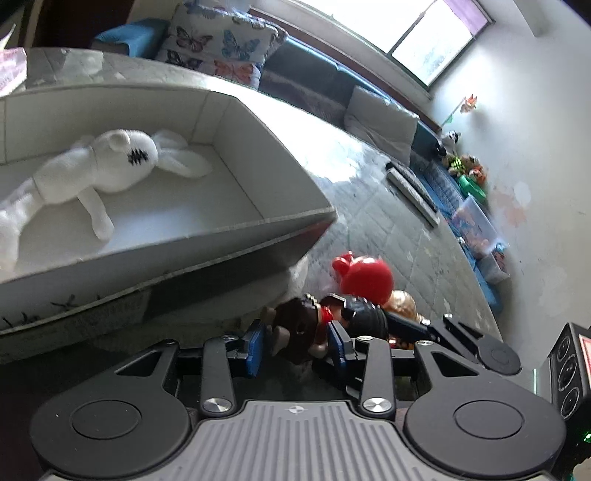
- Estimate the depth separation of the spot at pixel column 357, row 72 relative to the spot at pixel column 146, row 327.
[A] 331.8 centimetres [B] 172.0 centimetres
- [B]
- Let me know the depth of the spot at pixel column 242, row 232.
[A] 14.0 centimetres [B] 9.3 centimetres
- [A]
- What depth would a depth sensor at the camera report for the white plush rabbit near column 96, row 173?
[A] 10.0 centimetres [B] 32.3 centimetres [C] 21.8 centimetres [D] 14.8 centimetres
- [D]
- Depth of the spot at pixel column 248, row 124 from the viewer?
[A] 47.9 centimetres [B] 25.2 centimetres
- [B]
